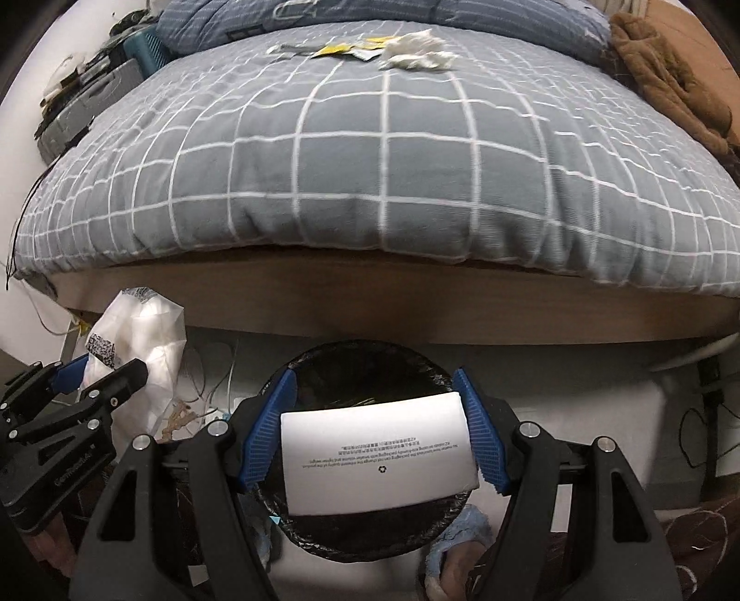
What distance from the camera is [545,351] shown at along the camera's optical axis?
587 millimetres

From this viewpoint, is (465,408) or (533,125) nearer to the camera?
(465,408)

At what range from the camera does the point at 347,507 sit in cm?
7.2

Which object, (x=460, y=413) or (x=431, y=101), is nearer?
(x=460, y=413)

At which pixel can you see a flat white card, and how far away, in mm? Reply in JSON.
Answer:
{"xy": [376, 456], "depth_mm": 87}

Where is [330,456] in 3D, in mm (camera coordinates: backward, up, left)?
(-85, -52, 16)

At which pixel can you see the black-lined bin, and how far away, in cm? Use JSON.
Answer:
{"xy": [416, 370], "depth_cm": 33.8}

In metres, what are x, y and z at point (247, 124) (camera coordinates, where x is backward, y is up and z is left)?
(-0.144, 0.114, 0.084)

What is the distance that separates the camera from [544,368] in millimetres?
569

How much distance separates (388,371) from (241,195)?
0.29 metres

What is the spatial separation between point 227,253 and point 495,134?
218 millimetres

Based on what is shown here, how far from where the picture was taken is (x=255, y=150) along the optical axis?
5.59 inches

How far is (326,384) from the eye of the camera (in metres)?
0.41

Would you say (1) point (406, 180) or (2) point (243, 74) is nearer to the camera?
(1) point (406, 180)

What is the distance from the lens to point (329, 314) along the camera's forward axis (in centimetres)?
29.4

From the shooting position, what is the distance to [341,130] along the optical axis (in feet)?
0.45

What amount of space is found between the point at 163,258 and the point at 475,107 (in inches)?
11.51

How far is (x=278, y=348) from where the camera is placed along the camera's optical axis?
616mm
